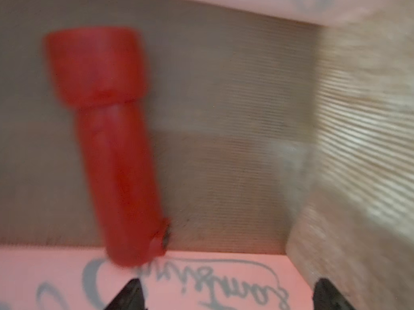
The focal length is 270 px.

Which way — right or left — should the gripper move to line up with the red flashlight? left
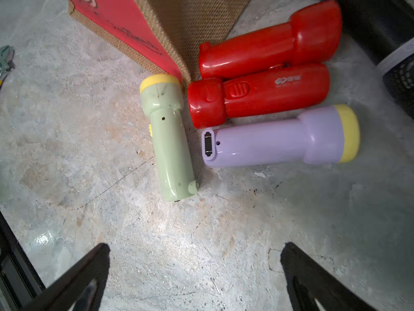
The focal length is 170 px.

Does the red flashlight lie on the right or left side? right
